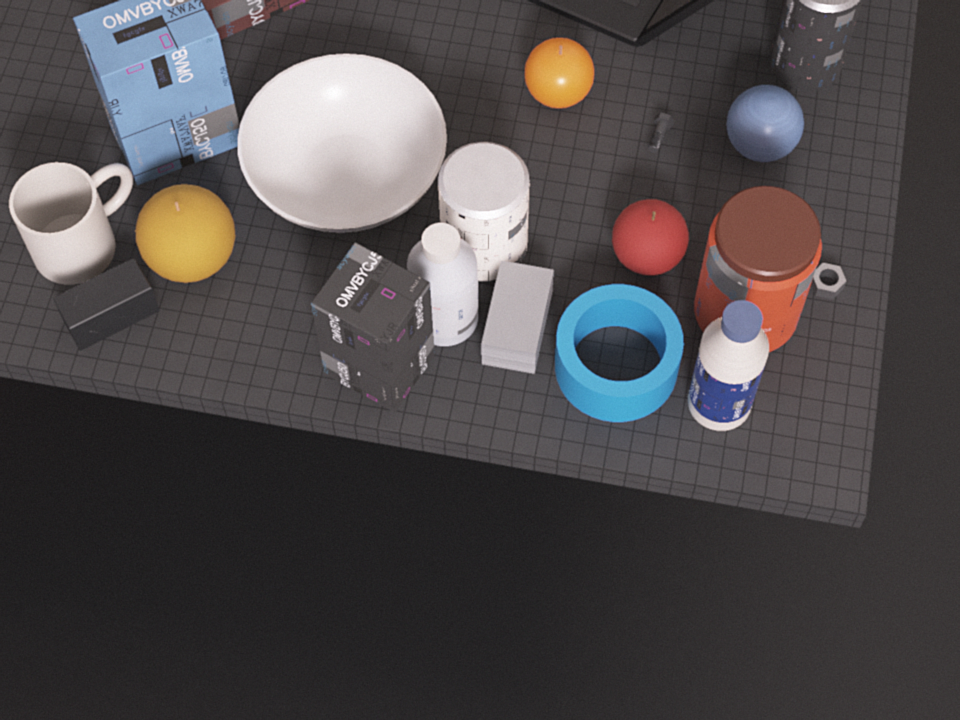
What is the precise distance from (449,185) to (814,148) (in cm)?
35.7

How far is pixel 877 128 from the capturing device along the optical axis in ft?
5.086

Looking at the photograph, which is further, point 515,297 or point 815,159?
point 815,159

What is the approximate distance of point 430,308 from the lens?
1373 mm

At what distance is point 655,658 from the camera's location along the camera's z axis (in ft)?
7.466

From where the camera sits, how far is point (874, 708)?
2244 millimetres

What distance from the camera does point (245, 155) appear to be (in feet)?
4.889

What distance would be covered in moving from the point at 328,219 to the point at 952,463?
122.5cm

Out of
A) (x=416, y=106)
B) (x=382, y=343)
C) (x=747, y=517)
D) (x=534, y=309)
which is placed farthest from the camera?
(x=747, y=517)

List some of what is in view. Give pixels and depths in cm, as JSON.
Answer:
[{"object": "bottle", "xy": [448, 282], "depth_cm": 136.9}, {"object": "bowl", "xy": [342, 142], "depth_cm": 154.2}]

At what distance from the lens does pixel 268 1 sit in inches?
62.53

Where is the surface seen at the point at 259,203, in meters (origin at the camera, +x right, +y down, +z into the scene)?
(-0.194, -0.138, 1.519)

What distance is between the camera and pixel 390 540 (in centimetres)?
235.2

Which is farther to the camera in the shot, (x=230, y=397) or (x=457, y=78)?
(x=457, y=78)

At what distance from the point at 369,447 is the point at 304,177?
0.933 m

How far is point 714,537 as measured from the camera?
235.1 centimetres

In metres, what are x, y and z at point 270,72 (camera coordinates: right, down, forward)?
(-0.192, -0.263, 1.582)

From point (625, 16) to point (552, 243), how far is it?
246 millimetres
